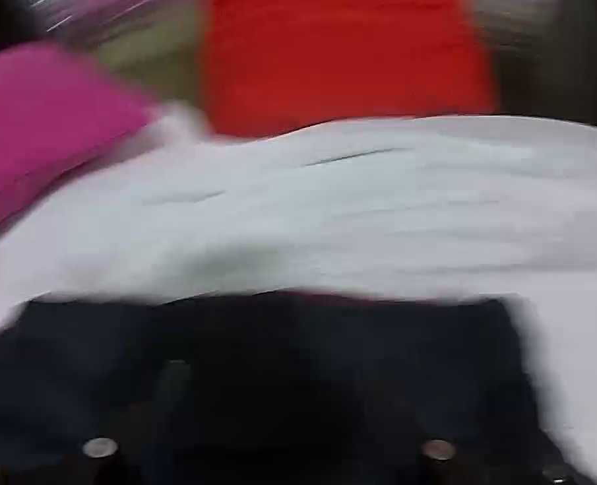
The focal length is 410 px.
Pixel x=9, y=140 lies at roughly 30.0 centimetres from the camera.
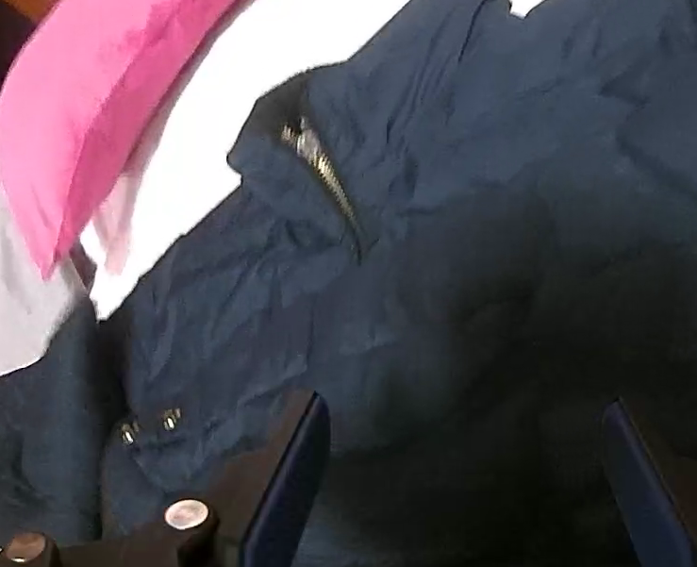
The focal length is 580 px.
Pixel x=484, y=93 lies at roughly 23.2 centimetres from the camera.
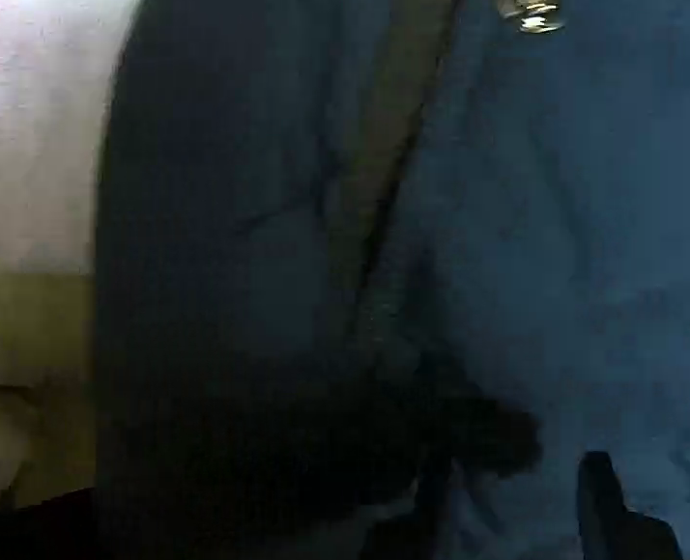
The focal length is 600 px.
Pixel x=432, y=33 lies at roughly 12.1 centimetres from the camera.
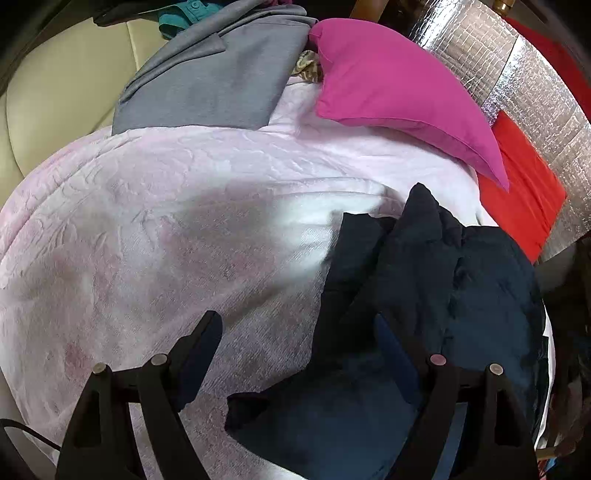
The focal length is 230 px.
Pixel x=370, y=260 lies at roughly 17.6 centimetres from the camera.
